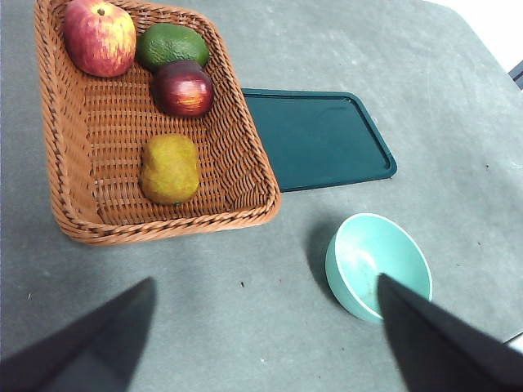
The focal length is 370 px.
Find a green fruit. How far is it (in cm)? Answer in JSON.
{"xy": [167, 42], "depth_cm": 41.2}
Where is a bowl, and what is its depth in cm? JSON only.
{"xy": [369, 247], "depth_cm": 45.8}
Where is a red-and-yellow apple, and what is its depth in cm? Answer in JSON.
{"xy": [99, 28], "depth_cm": 36.2}
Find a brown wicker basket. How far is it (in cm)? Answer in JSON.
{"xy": [99, 120], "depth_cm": 38.4}
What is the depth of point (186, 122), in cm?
43.5
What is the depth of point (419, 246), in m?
0.507
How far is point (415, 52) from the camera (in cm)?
80.9
